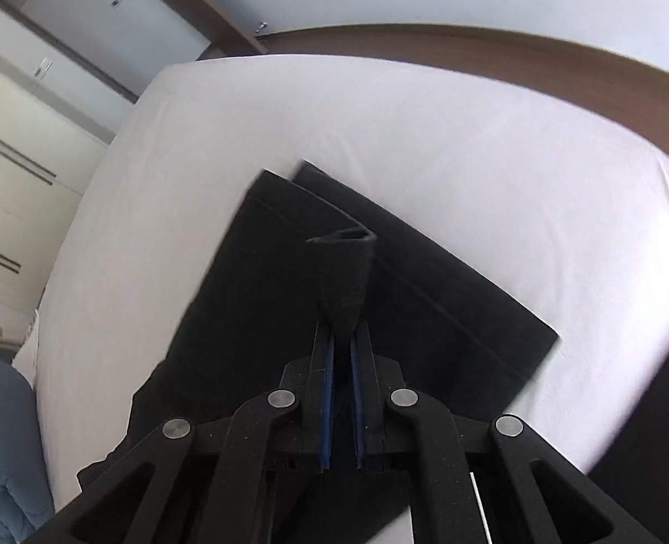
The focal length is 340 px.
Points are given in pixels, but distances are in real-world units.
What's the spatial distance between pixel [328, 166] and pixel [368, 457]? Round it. roughly 9 inches
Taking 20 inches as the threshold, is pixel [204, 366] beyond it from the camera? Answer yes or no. no
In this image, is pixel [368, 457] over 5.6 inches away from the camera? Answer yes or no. no
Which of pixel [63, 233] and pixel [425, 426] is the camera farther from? pixel [63, 233]
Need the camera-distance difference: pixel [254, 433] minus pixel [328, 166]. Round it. roughly -8 inches
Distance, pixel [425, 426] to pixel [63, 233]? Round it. roughly 107 inches
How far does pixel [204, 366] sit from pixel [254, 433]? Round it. roughly 8 inches
